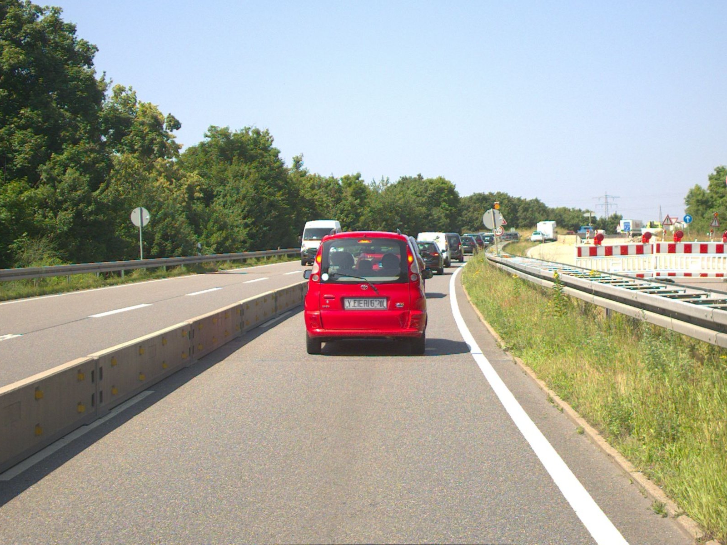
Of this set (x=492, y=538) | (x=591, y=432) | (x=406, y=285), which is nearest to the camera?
(x=492, y=538)

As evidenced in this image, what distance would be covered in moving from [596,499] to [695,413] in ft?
7.97

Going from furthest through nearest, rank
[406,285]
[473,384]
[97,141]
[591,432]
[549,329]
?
[97,141] → [549,329] → [406,285] → [473,384] → [591,432]

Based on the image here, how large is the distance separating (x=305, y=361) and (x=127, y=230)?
5297cm

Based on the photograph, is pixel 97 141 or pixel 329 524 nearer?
pixel 329 524

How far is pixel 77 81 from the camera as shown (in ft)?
218

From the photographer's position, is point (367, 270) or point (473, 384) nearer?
point (473, 384)

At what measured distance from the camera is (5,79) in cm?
6667

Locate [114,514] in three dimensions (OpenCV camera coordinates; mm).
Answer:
(-1390, 1343, 8723)

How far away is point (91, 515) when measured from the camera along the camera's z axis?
869 cm

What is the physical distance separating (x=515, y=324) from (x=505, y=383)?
8.52m

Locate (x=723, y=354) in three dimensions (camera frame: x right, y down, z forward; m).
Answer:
(3.08, 0.70, 13.28)

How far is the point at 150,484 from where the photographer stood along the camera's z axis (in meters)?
9.75

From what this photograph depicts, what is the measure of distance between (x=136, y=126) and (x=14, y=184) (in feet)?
25.5

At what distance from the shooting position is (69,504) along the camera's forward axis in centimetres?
905

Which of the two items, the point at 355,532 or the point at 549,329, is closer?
the point at 355,532

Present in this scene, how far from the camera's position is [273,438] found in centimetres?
1203

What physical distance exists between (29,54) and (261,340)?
43100mm

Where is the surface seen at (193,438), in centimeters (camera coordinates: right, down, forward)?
(-131, 127, 1199)

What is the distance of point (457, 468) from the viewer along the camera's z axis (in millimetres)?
10462

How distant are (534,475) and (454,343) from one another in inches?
512

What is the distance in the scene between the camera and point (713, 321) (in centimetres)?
1300

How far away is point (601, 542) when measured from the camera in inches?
311
